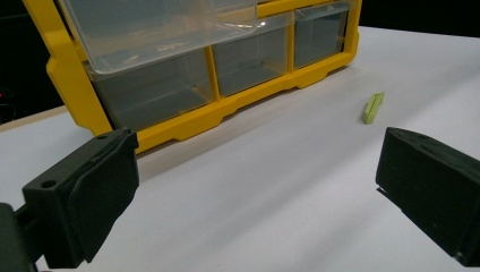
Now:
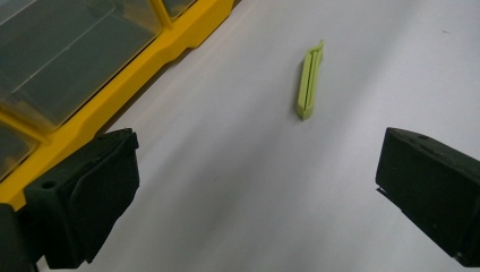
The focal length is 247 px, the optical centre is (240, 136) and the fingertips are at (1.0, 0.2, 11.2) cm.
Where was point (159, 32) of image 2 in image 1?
[283, 73]
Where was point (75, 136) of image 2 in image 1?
[230, 103]
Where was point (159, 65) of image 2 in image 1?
[279, 88]
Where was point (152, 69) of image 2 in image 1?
[275, 89]
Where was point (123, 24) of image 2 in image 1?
[262, 68]
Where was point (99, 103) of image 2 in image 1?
[246, 93]
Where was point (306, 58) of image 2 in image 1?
[371, 97]
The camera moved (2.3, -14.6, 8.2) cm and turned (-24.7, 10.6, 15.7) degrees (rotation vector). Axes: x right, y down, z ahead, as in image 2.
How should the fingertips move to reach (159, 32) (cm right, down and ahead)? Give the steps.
Same point in image 1: (283, 73)
Lens distortion: small
Corrected for the turn = (283, 73) rotated by (24.7, -10.6, -15.7) degrees = (201, -67)
Parallax in y = -67 - 32 = -99 px
Pixels from centre = -67 - 136 = -203 px
Depth = (focal length * move down - pixels from centre * move ahead) / parallax = (247 * (-14.6) - (-203) * 8.2) / (-99) = (-3606.2 - (-1664.6)) / (-99) = -1941.6 / (-99) = 19.6 cm
Right of the camera = (x - centre x) * depth / focal length = (159 - 240) * 19.6 / 247 = -6.4 cm
Down from the camera = (y - centre y) * depth / focal length = (32 - 136) * 19.6 / 247 = -8.3 cm
From the fingertips = (right, down, depth) - fingertips = (-6.4, -8.3, 19.6) - (1.0, 0.2, 11.2) = (-7.4, -8.5, 8.4) cm
Between the fingers? no
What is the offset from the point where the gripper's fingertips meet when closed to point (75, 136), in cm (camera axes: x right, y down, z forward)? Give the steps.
Same point in image 1: (230, 103)
Lens distortion: small
Corrected for the turn = (230, 103) rotated by (24.7, -10.6, -15.7) degrees = (150, -10)
Parallax in y = -10 - 136 = -146 px
Pixels from centre = -10 - 136 = -146 px
Depth = (focal length * move down - pixels from centre * move ahead) / parallax = (247 * (-14.6) - (-146) * 8.2) / (-146) = (-3606.2 - (-1197.2)) / (-146) = -2409 / (-146) = 16.5 cm
Right of the camera: about -11.2 cm
Down from the camera: about 0.0 cm
From the fingertips = (right, down, depth) - fingertips = (-11.2, 0.0, 16.5) - (1.0, 0.2, 11.2) = (-12.2, -0.2, 5.3) cm
Between the fingers? no
